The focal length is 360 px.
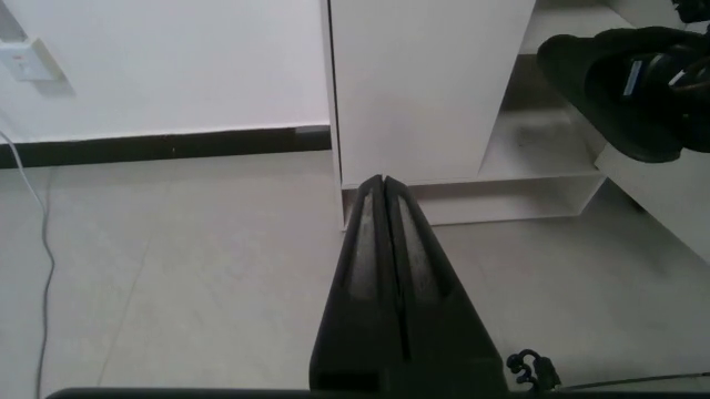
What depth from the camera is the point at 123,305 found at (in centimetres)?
57.0

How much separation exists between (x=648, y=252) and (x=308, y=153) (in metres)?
0.659

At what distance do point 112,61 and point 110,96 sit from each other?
0.074 m

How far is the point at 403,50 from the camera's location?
392 mm

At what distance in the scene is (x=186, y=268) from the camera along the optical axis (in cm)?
60.8

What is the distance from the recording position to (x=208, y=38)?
1.943 feet

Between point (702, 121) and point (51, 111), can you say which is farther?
point (51, 111)

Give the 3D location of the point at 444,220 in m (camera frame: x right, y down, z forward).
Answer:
(0.167, 0.028, 0.660)

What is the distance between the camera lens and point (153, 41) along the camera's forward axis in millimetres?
589

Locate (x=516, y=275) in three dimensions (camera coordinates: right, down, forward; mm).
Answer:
(274, 119, 601)

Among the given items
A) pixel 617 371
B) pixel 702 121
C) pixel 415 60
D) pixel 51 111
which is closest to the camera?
pixel 702 121

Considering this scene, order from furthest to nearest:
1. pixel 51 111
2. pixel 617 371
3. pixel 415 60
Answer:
1. pixel 51 111
2. pixel 617 371
3. pixel 415 60

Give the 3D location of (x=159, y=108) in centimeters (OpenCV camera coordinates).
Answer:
(-37.0, -18.5, 68.0)

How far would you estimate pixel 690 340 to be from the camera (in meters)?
0.531

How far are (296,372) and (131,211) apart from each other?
44.7cm

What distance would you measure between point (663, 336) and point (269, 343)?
594 mm

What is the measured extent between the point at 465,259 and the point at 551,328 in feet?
0.535

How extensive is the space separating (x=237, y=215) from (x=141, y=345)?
25.7 cm

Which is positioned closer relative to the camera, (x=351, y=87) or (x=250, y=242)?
(x=351, y=87)

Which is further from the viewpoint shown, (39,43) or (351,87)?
(39,43)

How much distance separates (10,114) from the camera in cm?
66.3

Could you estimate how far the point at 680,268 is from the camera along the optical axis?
1.979 feet

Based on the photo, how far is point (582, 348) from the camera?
524 mm
